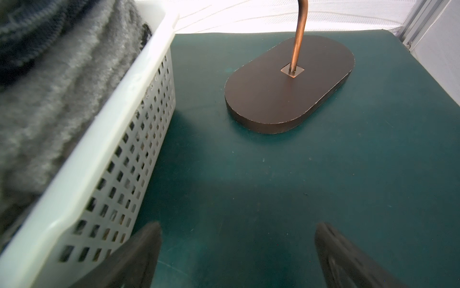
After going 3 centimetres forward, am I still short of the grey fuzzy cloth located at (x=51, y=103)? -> no
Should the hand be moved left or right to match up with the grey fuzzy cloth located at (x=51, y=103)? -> left
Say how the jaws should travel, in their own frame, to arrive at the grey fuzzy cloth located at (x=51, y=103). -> 9.4 centimetres to the left, then 6.8 centimetres up, then 1.7 centimetres forward
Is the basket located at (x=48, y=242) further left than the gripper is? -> yes
